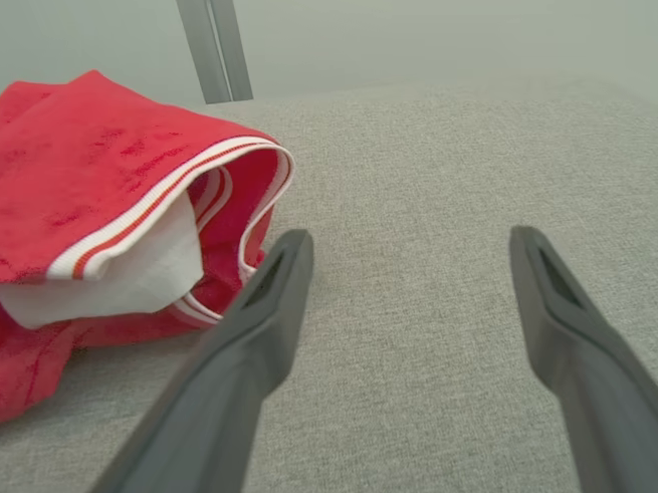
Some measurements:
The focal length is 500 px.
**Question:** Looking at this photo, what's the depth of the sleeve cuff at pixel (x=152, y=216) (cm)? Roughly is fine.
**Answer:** In this image, the depth of the sleeve cuff at pixel (x=152, y=216) is roughly 18 cm.

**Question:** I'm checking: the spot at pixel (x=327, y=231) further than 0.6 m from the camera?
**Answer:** No

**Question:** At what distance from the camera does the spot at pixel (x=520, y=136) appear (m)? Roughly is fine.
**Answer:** From the lens, the spot at pixel (x=520, y=136) is about 0.35 m away.

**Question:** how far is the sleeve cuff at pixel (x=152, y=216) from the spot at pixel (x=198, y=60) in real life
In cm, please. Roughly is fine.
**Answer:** Measured in 3D, the distance from the spot at pixel (x=198, y=60) to the sleeve cuff at pixel (x=152, y=216) is 58 cm.

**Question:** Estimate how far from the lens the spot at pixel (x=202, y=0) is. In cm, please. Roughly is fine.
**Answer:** The z-distance from the camera to the spot at pixel (x=202, y=0) is 64 cm.

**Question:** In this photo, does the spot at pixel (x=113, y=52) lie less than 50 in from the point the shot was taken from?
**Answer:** Yes

